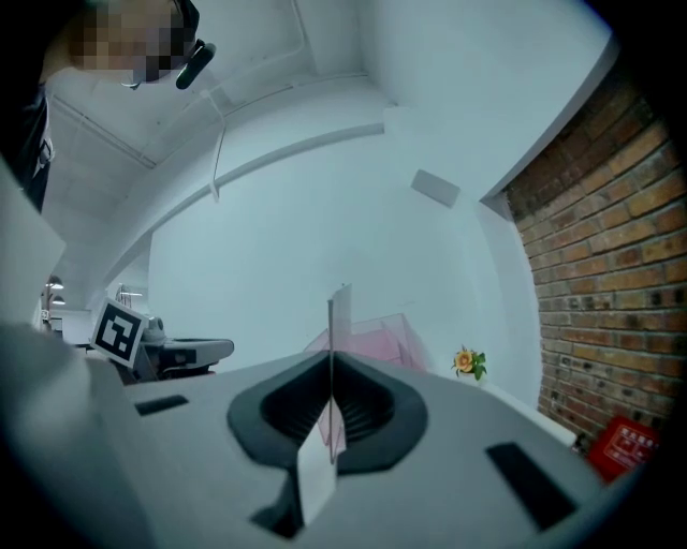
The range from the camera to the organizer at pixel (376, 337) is 24.1 in.
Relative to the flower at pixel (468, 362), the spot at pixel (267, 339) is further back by 14.4 in.
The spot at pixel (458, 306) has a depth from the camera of 24.8 in.
